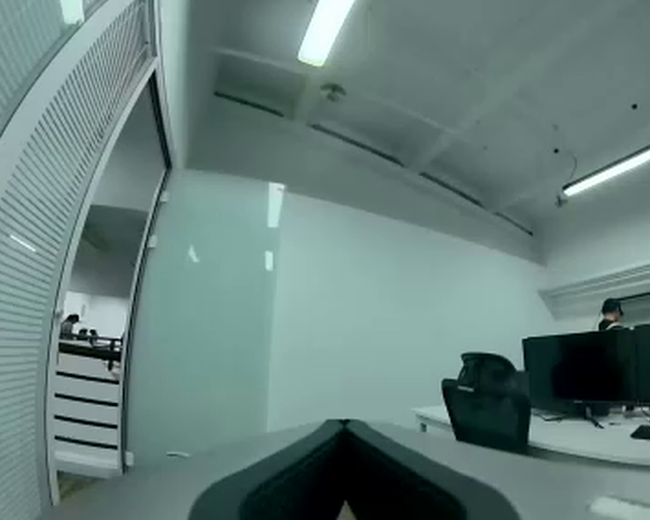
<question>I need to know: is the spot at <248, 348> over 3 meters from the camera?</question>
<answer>no</answer>
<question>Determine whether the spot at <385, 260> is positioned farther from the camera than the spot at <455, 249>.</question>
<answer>no</answer>
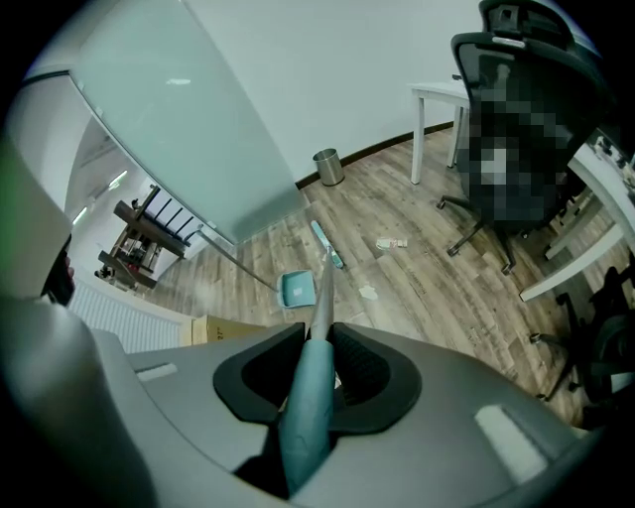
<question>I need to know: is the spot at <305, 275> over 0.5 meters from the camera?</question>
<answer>yes</answer>
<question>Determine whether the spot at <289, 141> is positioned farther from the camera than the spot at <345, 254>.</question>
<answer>yes</answer>
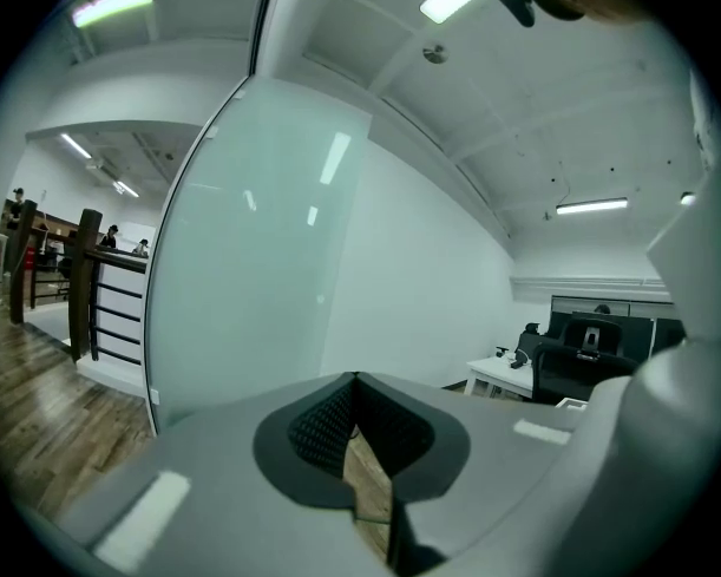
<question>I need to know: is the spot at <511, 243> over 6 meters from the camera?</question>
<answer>no</answer>
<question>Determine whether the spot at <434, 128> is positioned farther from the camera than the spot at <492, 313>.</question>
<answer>no</answer>
